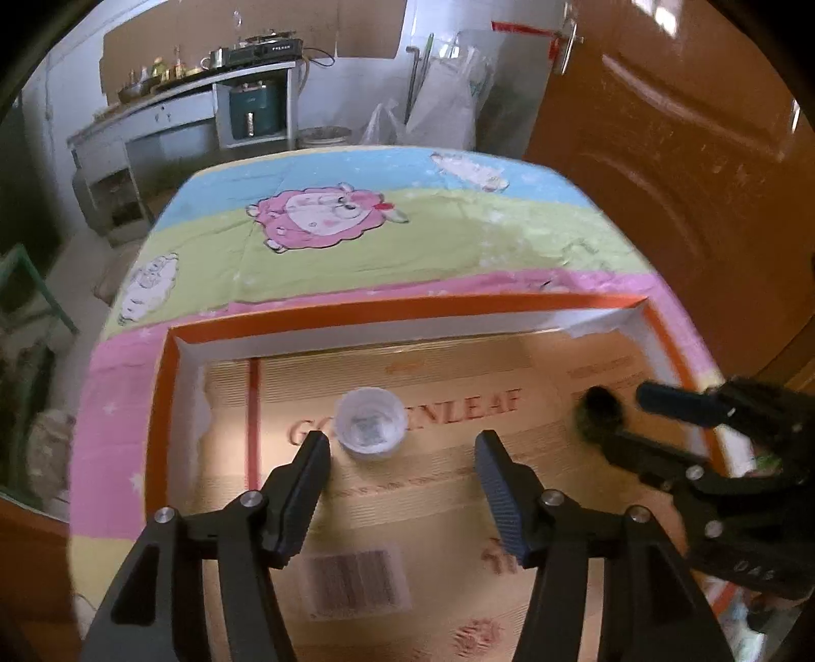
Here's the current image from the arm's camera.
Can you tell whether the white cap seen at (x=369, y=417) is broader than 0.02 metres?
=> yes
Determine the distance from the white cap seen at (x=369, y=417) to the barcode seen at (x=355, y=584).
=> approximately 0.071 metres
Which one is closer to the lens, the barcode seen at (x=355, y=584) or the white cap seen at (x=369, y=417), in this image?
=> the barcode
